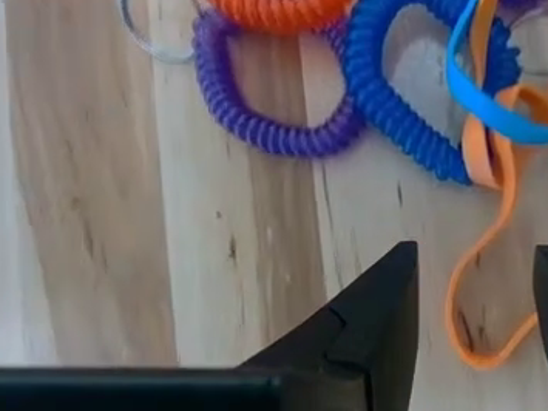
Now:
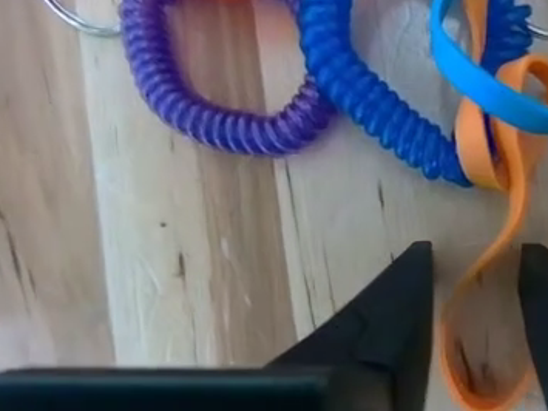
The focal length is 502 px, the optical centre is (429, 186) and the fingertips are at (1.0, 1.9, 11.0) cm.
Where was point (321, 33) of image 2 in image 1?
[360, 64]
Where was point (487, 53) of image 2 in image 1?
[486, 82]
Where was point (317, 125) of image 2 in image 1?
[350, 136]
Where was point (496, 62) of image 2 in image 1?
[494, 89]
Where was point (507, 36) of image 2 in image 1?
[502, 69]
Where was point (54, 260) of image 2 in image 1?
[124, 243]
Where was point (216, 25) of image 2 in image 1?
[268, 55]
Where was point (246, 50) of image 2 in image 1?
[292, 75]
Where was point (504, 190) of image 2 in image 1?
[499, 189]
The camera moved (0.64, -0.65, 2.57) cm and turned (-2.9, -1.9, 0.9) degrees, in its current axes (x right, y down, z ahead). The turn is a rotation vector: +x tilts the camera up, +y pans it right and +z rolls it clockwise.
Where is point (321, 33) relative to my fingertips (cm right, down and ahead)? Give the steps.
Match in image 1: (360, 64)
Lens distortion: small
With the camera's turn undone = (360, 64) rotated by (2.9, 1.9, -0.9) degrees = (374, 38)
Disparity in x = 374 - 321 = 53 px
Pixels from centre = 374 - 429 = -55 px
Depth = (focal length * move right - pixels from centre * move ahead) / disparity = (502 * 0.64 - (-55) * 2.57) / 53 = (321.28 - (-141.35)) / 53 = 462.63 / 53 = 8.7 cm
Right of the camera = (x - centre x) * depth / focal length = (321 - 429) * 8.7 / 502 = -1.9 cm
Down from the camera = (y - centre y) * depth / focal length = (33 - 186) * 8.7 / 502 = -2.7 cm
From the fingertips = (right, down, depth) - fingertips = (-1.9, -2.7, 8.7) - (1.0, 1.9, 11.0) = (-2.9, -4.6, -2.3) cm
Between the fingers? no
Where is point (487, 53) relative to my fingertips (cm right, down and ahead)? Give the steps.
Match in image 1: (486, 82)
Lens distortion: small
With the camera's turn undone = (486, 82) rotated by (2.9, 1.9, -0.9) degrees = (502, 54)
Disparity in x = 502 - 487 = 15 px
Pixels from centre = 502 - 429 = 73 px
Depth = (focal length * move right - pixels from centre * move ahead) / disparity = (502 * 0.64 - 73 * 2.57) / 15 = (321.28 - 187.61) / 15 = 133.67 / 15 = 8.9 cm
Right of the camera = (x - centre x) * depth / focal length = (487 - 429) * 8.9 / 502 = 1.0 cm
Down from the camera = (y - centre y) * depth / focal length = (53 - 186) * 8.9 / 502 = -2.4 cm
From the fingertips = (right, down, depth) - fingertips = (1.0, -2.4, 8.9) - (1.0, 1.9, 11.0) = (0.0, -4.3, -2.1) cm
Between the fingers? no
